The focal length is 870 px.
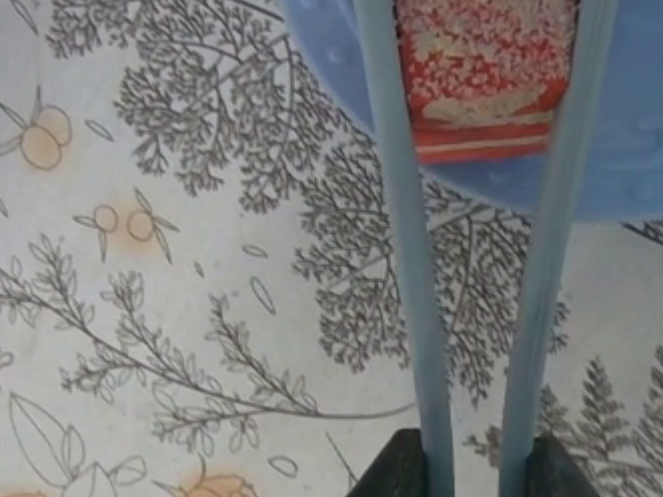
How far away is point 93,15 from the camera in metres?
0.208

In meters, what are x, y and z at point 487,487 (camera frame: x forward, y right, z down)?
(0.180, 0.033, 0.051)

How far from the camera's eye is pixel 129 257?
209 millimetres

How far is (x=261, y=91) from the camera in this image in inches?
7.62

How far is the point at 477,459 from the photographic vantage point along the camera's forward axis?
18.0cm

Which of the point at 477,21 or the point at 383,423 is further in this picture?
the point at 383,423

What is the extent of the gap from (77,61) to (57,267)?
0.047 meters

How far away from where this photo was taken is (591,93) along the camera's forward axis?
0.384 feet

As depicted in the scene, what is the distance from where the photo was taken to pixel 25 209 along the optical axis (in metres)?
0.218

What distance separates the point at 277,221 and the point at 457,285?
42mm

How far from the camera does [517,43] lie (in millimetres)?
114

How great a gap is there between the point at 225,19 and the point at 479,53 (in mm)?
93

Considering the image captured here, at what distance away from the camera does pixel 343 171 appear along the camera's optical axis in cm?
18.8

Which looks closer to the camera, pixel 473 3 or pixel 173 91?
pixel 473 3

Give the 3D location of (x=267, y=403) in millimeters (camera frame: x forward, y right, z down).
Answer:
(198, -14, 35)

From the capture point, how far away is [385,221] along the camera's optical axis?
0.185 metres

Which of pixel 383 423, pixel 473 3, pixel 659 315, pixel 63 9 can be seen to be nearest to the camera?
pixel 473 3

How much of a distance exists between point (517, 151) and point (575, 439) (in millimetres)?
73

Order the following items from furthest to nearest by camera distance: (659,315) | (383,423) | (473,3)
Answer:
1. (383,423)
2. (659,315)
3. (473,3)

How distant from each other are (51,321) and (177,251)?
0.038 meters

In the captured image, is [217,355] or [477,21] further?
[217,355]

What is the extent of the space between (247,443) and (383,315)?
0.148 feet

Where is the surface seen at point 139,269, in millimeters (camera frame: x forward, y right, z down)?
(208, -43, 5)
